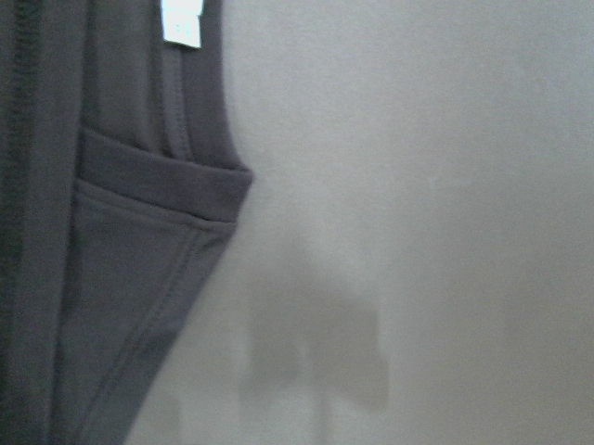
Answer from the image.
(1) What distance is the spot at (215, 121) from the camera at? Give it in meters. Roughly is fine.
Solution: 0.15 meters.
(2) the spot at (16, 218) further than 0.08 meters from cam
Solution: Yes.
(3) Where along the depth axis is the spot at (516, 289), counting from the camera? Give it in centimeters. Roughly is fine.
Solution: 19 centimeters.
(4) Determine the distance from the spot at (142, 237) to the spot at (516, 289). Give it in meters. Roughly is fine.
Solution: 0.16 meters.
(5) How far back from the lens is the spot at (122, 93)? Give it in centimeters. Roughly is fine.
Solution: 14 centimeters.
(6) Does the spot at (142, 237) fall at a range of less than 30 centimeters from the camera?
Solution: Yes.
